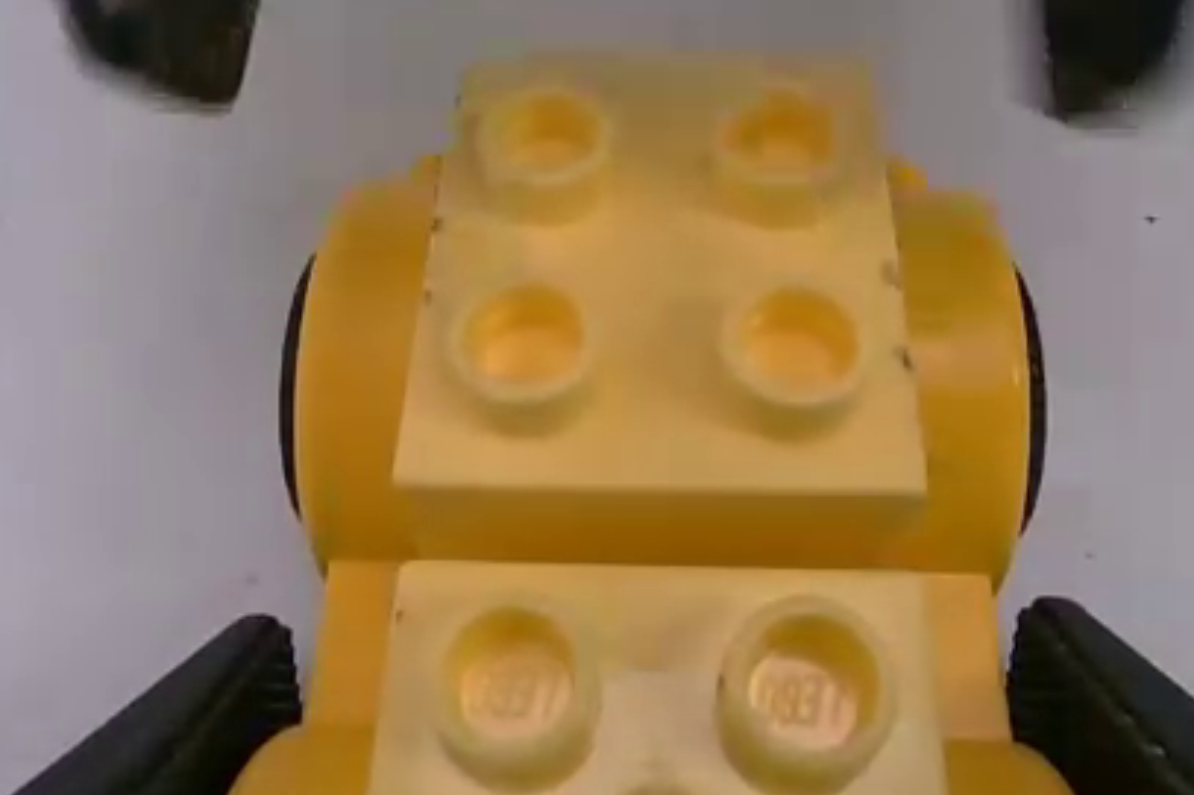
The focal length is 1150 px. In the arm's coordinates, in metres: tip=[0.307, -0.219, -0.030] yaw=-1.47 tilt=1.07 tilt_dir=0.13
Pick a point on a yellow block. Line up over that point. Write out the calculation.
Yellow block: at (626, 755)
Spot straight below the gripper: (652, 675)
Error right in the image ≈ 0.001 m
Error up in the image ≈ -0.012 m
Image right, in the arm's axes = (cos(yaw), sin(yaw)) = (cos(-1.47), sin(-1.47)) = (0.101, -0.995)
Image up, in the arm's axes = (-sin(yaw), cos(yaw)) = (0.995, 0.101)
Move = error right × image right + error up × image up = 0.001 × (0.101, -0.995) + (-0.012) × (0.995, 0.101) = (-0.012, -0.002) m
Goal = tip + move = (0.307, -0.219) + (-0.012, -0.002) = (0.295, -0.221) m
Distance to move = √((-0.012)² + (-0.002)²) = 0.012 m
Lined up to begin with (within 0.02 m)? 0.012 < 0.02, so yes
